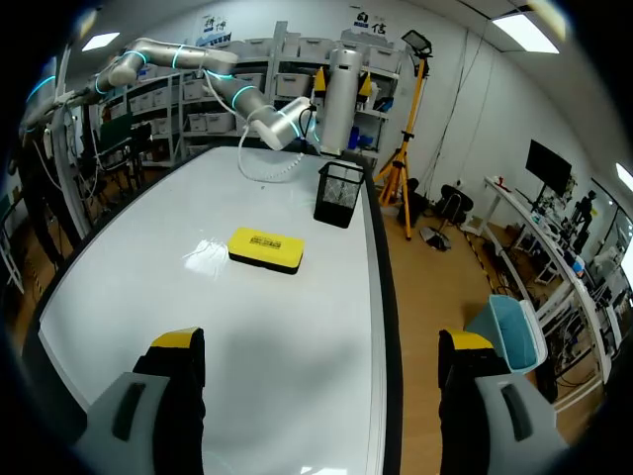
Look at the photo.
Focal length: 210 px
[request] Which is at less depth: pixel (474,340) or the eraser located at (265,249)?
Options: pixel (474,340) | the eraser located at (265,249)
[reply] pixel (474,340)
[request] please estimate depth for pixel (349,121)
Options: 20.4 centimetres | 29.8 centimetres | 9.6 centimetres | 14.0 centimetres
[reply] 29.8 centimetres
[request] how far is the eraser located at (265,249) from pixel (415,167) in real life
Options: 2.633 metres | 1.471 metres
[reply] 2.633 metres
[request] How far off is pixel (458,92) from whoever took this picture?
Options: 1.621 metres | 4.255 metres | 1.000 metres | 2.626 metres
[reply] 1.621 metres
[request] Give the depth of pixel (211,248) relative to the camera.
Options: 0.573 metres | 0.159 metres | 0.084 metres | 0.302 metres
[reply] 0.302 metres
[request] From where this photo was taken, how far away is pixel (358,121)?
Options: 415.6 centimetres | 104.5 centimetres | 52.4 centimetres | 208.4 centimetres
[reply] 208.4 centimetres
